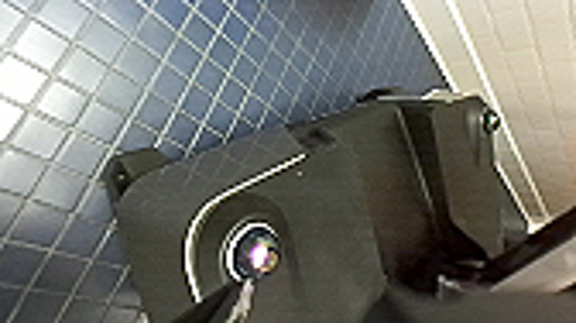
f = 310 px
lens-to-point at column 63, row 245 distance (millimetres) = 425
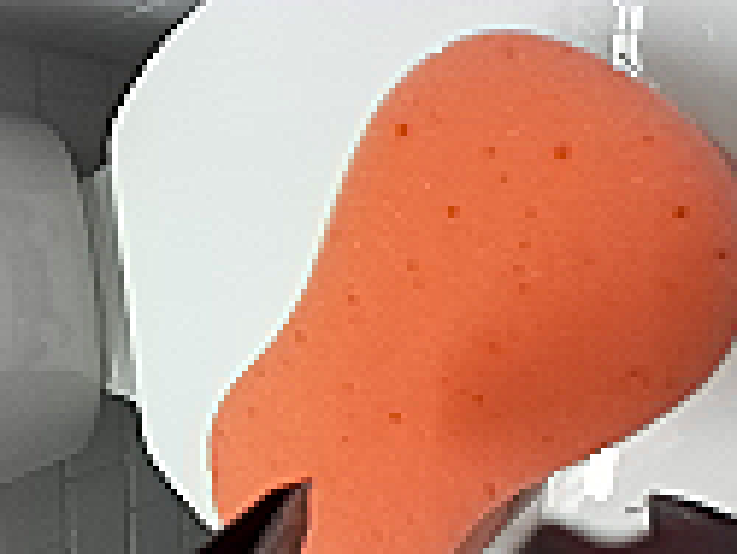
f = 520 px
lens-to-point at column 138, row 250 distance (millimetres) = 415
